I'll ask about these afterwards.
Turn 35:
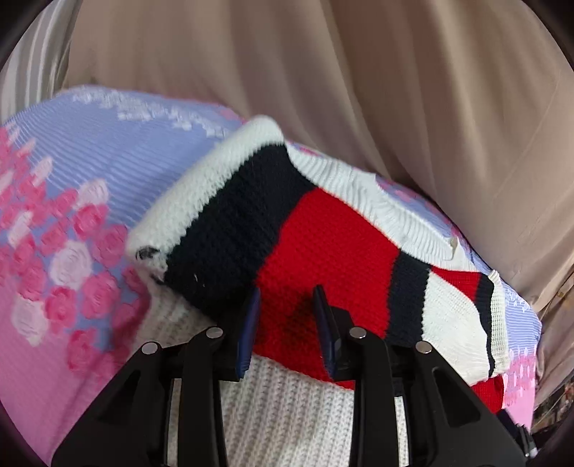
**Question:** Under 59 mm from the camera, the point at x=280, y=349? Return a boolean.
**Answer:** False

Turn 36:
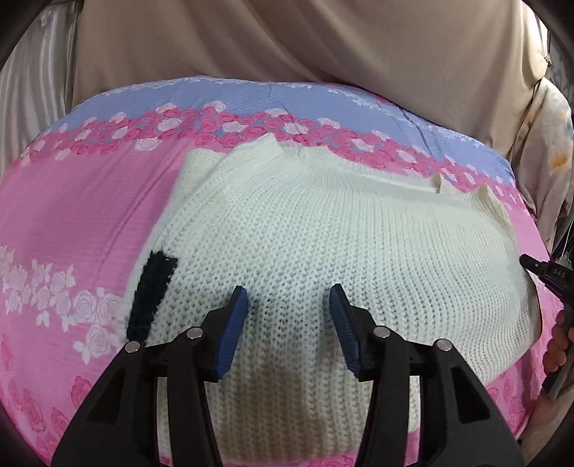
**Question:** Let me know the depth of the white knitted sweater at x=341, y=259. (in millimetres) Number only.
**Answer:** 137

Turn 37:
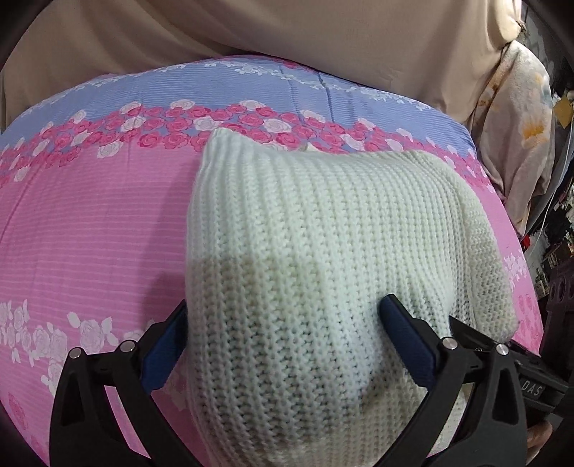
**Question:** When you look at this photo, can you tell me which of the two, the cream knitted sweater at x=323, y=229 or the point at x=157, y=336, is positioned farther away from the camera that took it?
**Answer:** cream knitted sweater at x=323, y=229

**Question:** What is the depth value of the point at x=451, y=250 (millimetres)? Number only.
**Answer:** 125

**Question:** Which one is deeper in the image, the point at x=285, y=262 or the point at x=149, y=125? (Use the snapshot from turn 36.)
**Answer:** point at x=149, y=125

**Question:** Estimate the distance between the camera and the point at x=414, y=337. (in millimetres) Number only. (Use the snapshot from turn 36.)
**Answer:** 103

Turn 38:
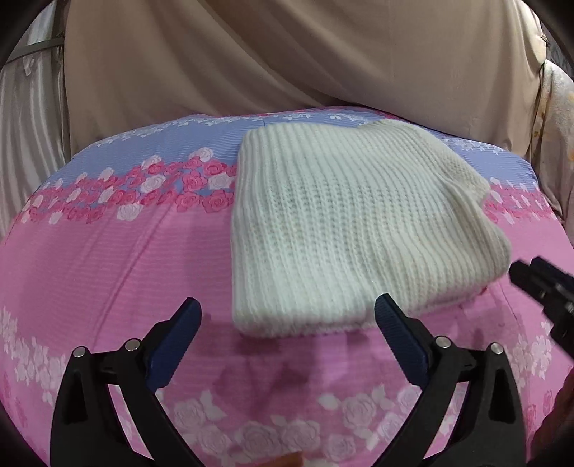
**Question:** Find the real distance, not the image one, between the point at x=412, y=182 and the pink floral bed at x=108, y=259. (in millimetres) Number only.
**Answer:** 300

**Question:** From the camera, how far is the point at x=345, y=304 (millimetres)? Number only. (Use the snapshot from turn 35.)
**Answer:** 139

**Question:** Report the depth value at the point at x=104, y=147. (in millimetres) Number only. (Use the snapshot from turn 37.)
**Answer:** 184

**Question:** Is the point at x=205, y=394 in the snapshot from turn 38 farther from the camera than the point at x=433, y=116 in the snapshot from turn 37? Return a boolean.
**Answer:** False

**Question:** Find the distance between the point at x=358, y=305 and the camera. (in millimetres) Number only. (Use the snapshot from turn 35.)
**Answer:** 143

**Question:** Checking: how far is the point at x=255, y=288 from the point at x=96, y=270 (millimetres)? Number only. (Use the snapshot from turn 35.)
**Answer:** 100

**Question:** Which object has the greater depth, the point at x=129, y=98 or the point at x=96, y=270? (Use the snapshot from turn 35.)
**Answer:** point at x=129, y=98

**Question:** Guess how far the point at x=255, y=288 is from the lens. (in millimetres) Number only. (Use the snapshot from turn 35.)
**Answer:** 112

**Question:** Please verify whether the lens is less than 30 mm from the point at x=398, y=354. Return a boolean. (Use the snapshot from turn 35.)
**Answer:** False

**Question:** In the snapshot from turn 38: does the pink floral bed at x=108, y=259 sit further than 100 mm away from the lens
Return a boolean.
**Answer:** True

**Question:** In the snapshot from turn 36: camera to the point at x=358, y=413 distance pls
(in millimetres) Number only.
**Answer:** 81

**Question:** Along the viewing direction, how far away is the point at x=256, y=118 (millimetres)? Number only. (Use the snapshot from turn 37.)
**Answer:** 262

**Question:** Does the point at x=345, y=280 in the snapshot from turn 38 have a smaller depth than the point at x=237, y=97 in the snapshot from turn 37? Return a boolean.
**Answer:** True

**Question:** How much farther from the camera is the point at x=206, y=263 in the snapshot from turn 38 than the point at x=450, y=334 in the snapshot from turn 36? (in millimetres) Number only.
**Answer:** 78

